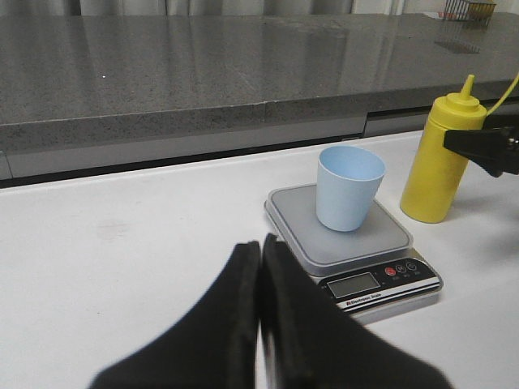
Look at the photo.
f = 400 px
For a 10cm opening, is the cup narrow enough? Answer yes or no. Yes.
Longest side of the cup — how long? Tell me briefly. Taking its longest dimension, the cup measures about 10.2cm.
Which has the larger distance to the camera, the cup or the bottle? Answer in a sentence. Out of the cup and the bottle, the one further from the camera is the bottle.
